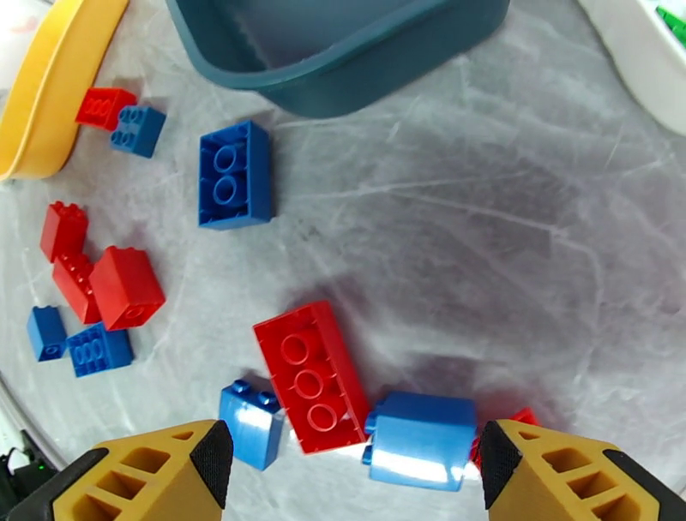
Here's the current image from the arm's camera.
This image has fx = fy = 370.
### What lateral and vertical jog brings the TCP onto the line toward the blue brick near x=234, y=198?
left 5.6 cm, then up 3.8 cm

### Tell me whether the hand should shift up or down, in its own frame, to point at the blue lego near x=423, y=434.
down

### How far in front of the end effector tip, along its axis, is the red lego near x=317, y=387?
approx. 5.1 cm

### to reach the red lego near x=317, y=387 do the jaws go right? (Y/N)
N

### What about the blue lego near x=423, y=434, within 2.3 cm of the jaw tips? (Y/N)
N

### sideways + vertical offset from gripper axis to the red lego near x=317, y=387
left 1.7 cm, then down 3.1 cm

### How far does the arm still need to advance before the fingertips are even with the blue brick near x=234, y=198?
approx. 9.8 cm

